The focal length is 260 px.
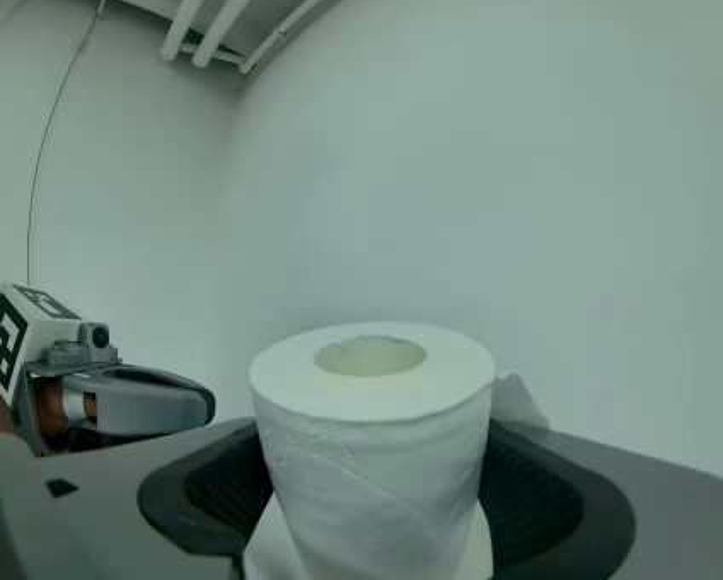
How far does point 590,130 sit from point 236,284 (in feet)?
3.380

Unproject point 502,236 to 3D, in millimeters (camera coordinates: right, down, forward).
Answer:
(204, -79, 342)

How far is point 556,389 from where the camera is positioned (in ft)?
0.887

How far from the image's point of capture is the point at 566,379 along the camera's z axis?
0.868 feet

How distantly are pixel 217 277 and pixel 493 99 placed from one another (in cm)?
111.7

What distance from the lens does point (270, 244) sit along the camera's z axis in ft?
2.488

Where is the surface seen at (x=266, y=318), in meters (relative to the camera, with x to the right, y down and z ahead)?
(-0.276, 0.082, 0.726)

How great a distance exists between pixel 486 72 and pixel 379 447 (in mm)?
587

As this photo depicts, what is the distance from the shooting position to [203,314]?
1.117 metres

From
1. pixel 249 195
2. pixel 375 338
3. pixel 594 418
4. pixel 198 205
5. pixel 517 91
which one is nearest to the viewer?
pixel 375 338

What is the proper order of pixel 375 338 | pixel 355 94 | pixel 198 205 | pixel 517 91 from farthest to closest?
pixel 198 205, pixel 355 94, pixel 517 91, pixel 375 338

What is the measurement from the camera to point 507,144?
0.342 meters

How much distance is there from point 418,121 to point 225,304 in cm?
89.3

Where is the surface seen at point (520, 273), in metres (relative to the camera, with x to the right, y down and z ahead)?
(0.220, -0.023, 0.320)

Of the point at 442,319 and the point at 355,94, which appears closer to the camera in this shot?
the point at 442,319

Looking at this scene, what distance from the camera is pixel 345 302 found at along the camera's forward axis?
0.529 m

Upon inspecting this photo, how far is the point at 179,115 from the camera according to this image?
1.050 m

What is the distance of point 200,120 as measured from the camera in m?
1.138

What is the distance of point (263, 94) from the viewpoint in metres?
1.036

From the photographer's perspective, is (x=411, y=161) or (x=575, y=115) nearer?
(x=575, y=115)

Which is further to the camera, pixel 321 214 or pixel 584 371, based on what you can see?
pixel 321 214

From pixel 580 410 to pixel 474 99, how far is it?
521 millimetres

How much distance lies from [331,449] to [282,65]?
1.474m
